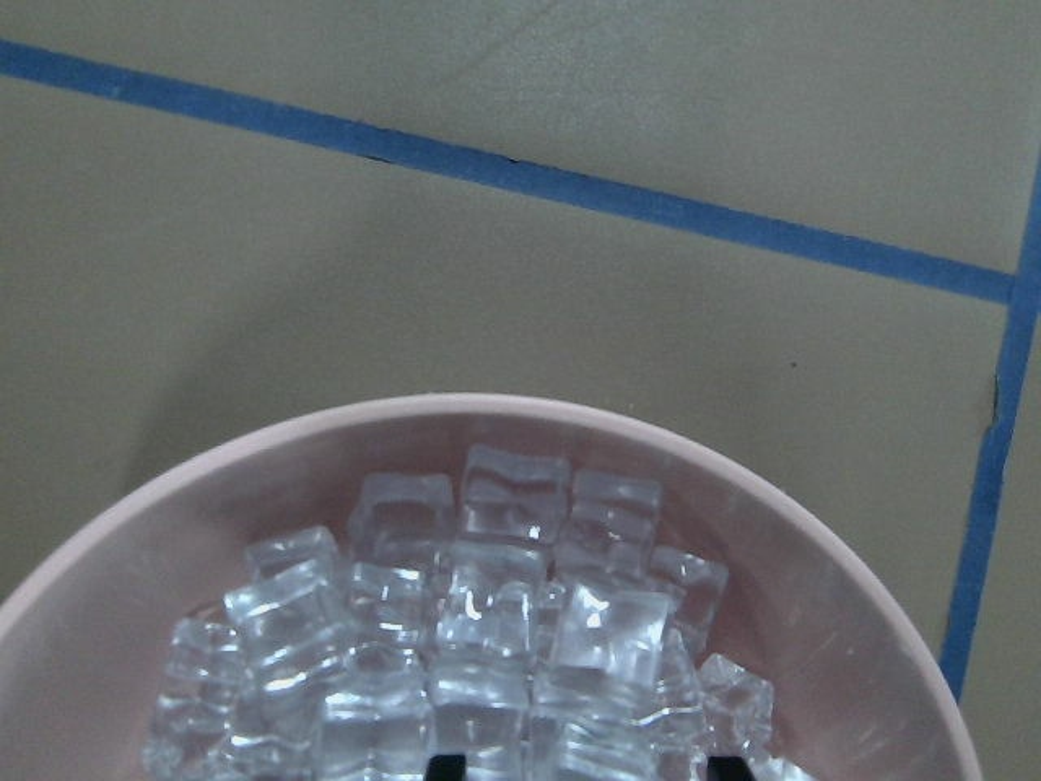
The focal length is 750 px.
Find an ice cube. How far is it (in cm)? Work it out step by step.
Pixel: (514, 495)
Opposite edges: (462, 487), (566, 502)
Span in pixels = sqrt((566 - 462)^2 + (502 - 487)^2) = 105 px
Physical span ≈ 2.5 cm
Depth = focal length * physical span / span in pixels = 750 * 2.5 / 105 = 17.9 cm
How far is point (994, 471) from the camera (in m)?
0.244
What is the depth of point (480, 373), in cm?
23.0
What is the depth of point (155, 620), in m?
0.173
